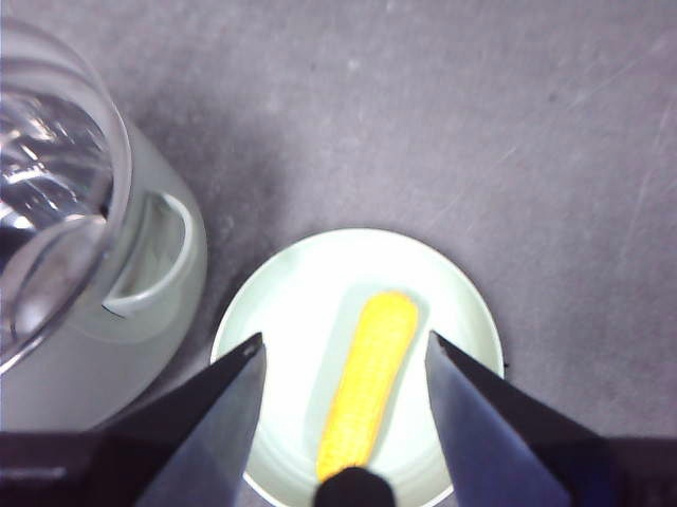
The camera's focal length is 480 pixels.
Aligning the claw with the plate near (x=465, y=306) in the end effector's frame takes 3.4 inches right and 3.5 inches down.
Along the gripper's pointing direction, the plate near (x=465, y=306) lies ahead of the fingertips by 7.4 inches.
